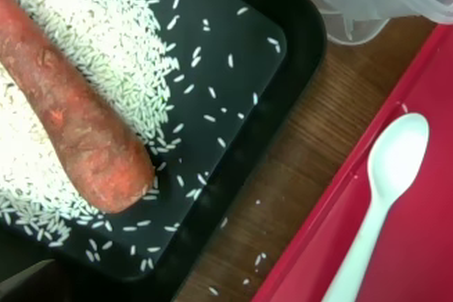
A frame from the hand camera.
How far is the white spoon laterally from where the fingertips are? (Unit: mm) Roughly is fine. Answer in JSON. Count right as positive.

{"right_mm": 66}

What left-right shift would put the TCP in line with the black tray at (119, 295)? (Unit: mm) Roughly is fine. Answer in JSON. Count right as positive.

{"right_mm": -88}

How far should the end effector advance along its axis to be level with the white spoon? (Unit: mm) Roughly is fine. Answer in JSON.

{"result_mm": 160}

